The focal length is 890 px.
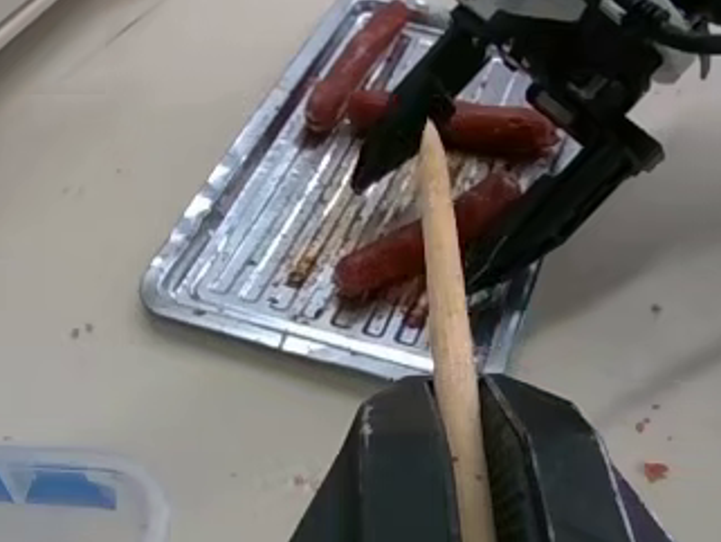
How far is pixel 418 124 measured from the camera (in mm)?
337

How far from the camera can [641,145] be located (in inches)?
11.69

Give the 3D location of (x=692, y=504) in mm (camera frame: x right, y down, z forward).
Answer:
(104, 73, 269)

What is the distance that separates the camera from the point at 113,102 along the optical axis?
1.396 ft

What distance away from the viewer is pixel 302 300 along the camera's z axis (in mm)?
326

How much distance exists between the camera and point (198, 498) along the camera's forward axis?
275 mm

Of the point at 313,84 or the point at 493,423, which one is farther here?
the point at 313,84

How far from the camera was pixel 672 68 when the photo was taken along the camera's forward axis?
0.995 ft

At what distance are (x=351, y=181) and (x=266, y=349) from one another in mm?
84

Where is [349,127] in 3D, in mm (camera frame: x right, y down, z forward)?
(-5, -63, 397)

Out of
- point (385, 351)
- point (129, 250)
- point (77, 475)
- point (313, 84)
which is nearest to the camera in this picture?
point (77, 475)

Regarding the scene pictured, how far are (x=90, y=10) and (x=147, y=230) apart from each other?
18.0 centimetres

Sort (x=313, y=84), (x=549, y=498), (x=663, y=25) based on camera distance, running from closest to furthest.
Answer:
(x=549, y=498) → (x=663, y=25) → (x=313, y=84)

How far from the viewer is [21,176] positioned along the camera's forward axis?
1.281 feet

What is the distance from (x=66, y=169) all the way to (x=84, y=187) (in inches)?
0.64

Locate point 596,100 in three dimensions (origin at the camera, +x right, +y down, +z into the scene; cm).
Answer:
(7.7, -5.6, 29.4)

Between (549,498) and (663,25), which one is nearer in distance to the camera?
(549,498)

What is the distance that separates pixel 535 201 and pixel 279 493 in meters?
0.129

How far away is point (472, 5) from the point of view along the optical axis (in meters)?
0.297

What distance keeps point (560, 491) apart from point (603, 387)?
0.789ft

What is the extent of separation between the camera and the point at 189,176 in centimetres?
38.6

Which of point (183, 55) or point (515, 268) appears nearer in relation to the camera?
point (515, 268)

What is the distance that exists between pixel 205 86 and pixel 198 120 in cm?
2.6
